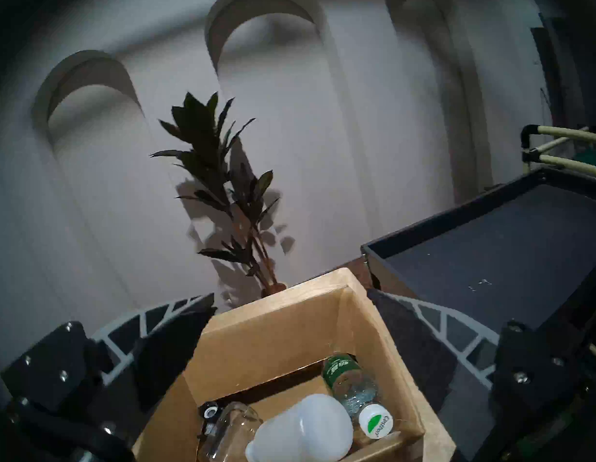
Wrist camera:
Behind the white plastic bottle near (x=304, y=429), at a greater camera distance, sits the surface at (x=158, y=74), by 1.09 m.
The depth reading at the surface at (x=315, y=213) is 2.10 m.
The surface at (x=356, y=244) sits 2.29 m from the camera.
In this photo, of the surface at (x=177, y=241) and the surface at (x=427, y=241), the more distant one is the surface at (x=177, y=241).
